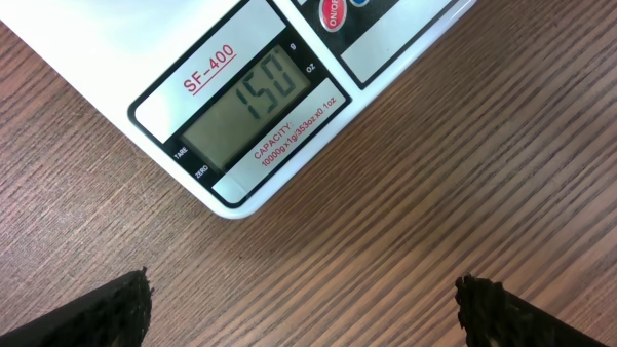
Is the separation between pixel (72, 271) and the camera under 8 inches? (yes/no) yes
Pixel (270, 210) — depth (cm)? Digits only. 15.8
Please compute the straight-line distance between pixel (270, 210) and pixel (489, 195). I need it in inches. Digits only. 4.5
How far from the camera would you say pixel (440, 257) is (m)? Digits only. 0.175
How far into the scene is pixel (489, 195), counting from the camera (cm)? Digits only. 17.2
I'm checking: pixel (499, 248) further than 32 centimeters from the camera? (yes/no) no
